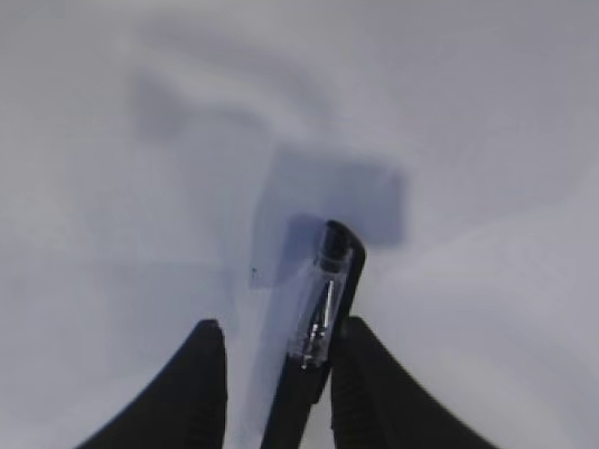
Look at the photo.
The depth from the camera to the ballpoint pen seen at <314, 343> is five inches.
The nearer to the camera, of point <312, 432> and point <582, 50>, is point <582, 50>.
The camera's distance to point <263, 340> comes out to six inches.
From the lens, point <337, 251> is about five inches away.
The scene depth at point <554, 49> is five inches.
